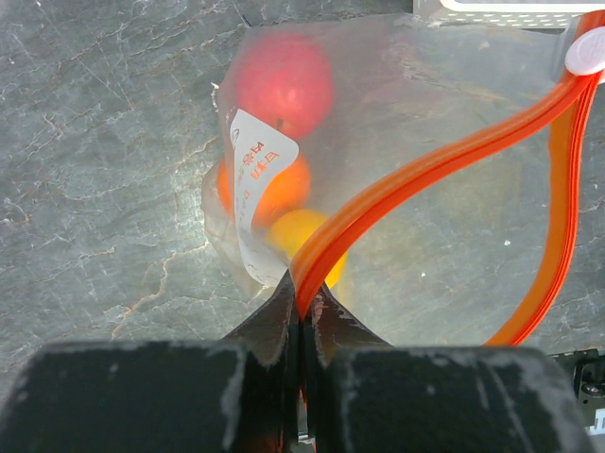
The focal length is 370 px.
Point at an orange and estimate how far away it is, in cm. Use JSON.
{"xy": [295, 176], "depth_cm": 33.7}
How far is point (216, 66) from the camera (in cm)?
32.6
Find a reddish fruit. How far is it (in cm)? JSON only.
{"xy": [285, 89], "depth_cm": 32.5}
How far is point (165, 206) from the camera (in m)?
0.35
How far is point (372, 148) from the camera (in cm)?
35.0
